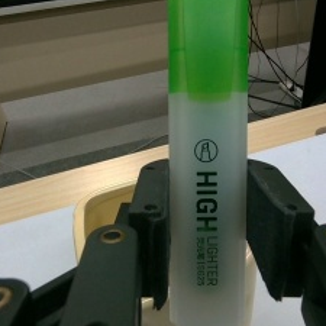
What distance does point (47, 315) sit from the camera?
66 millimetres

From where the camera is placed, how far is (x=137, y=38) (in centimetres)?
149.2

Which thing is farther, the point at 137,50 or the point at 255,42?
the point at 255,42

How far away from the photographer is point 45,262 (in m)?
0.295

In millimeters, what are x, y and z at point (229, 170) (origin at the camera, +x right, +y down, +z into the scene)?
(19, 2, 88)

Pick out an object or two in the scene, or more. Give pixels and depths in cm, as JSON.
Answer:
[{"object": "beige cup", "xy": [92, 207], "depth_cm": 18.9}, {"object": "highlighter", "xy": [207, 135], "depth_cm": 8.7}]

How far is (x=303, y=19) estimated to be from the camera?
1.720 metres

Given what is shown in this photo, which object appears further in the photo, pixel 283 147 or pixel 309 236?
pixel 283 147

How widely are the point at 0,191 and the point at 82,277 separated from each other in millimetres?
412

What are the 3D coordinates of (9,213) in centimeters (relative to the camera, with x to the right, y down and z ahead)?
(-18.2, 6.0, 38.4)

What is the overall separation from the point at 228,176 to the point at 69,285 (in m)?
0.049

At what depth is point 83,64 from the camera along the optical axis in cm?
147.8

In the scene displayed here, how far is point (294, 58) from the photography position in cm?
200.8

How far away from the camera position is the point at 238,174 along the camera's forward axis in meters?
0.090

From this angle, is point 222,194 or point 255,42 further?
point 255,42

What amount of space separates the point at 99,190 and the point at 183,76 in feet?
0.398

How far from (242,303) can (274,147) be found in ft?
1.262

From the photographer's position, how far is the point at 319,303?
0.066 m
